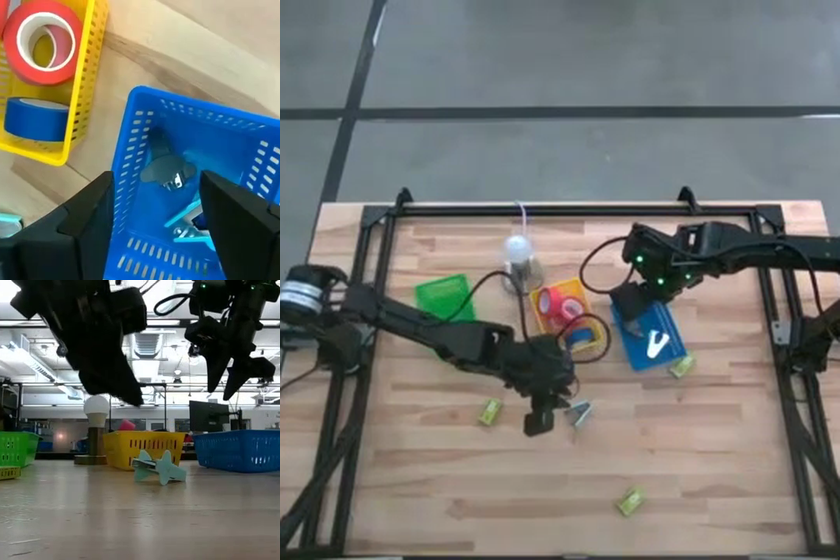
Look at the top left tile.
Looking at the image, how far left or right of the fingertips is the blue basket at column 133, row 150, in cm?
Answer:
1.5 centimetres to the left.
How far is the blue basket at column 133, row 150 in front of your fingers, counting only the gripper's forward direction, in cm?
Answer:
Around 9.6 centimetres.
